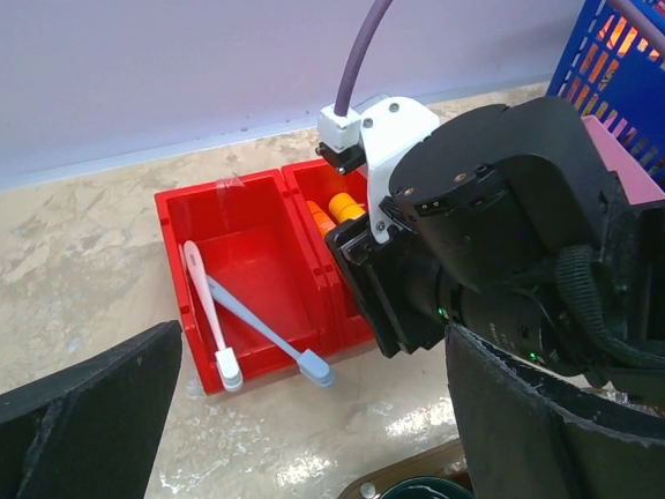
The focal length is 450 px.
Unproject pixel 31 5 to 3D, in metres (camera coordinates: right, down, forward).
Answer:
(-0.266, -0.216, 0.403)

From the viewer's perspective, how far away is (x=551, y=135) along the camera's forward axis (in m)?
0.147

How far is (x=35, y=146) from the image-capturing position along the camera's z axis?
50.8cm

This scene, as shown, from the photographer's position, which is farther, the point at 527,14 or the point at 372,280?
the point at 527,14

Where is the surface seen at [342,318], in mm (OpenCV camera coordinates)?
(8, 60, 389)

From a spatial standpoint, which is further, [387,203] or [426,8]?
[426,8]

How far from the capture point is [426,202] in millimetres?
167

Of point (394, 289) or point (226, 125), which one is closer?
point (394, 289)

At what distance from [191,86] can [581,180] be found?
1.568ft

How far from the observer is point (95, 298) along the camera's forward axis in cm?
43.5

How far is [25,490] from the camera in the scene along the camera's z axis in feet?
0.238

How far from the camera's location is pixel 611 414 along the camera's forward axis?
7.6cm

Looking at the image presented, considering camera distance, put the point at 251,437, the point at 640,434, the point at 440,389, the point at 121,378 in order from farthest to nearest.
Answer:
the point at 440,389, the point at 251,437, the point at 121,378, the point at 640,434

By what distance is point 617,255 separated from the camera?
0.159m

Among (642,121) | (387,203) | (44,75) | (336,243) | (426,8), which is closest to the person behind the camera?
(387,203)

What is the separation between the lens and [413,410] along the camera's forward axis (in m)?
0.405

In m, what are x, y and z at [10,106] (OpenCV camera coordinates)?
(-0.331, -0.146, 0.465)

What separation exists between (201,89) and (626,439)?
55.6 centimetres

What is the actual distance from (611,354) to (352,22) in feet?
1.611

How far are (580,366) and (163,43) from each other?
48.2 cm

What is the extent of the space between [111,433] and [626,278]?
17.2 centimetres

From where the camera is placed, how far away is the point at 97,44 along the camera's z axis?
1.474 ft

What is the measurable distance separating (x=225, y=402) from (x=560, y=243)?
0.323 m
